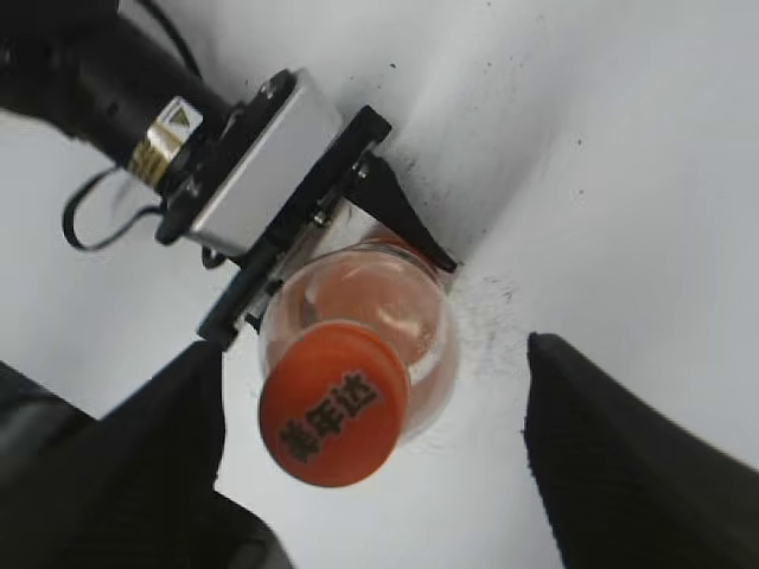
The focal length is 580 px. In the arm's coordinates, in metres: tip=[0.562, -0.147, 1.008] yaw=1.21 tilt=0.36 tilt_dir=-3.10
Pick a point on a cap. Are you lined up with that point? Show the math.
Cap: at (332, 406)
Spot straight below the gripper: (376, 385)
Error right in the image ≈ -0.006 m
Error up in the image ≈ 0.000 m
Image right, in the arm's axes = (cos(yaw), sin(yaw)) = (cos(1.21), sin(1.21)) = (0.353, 0.936)
Image up, in the arm's axes = (-sin(yaw), cos(yaw)) = (-0.936, 0.353)
Move = error right × image right + error up × image up = -0.006 × (0.353, 0.936) + 0.000 × (-0.936, 0.353) = (-0.002, -0.006) m
Target = tip + move = (0.562, -0.147) + (-0.002, -0.006) = (0.560, -0.153) m
Distance to move = √((-0.002)² + (-0.006)²) = 0.006 m
Lined up (within 0.02 m)? 0.006 < 0.02, so yes
